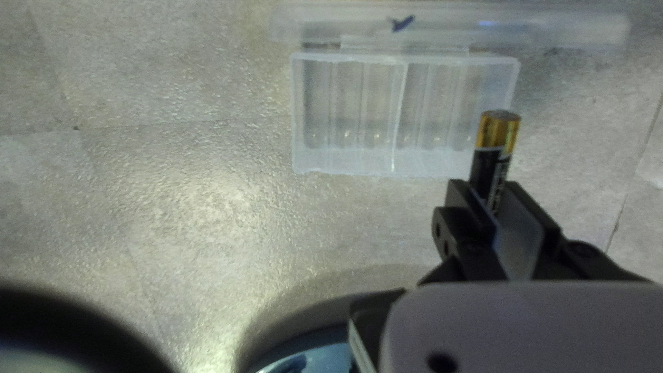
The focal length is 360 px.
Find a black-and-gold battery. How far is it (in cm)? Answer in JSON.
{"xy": [500, 122], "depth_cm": 13.8}
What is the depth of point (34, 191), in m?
0.21
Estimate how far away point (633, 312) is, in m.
0.07
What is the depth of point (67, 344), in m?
0.28
